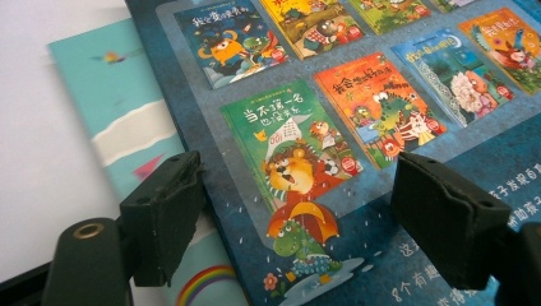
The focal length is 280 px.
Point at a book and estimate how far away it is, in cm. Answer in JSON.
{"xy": [391, 121], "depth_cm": 10.9}
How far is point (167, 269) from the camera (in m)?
0.07
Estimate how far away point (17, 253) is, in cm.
9.8
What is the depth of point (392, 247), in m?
0.09
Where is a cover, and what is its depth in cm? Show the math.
Position in the image: (468, 89)
Edges: (416, 38), (489, 111)
Span in the image = √((489 - 416)² + (111 - 38)²) = 103 px
True span ≈ 4.9 cm
Distance = focal length × true span / span in the image = 280 × 4.9 / 103 = 13.3 cm
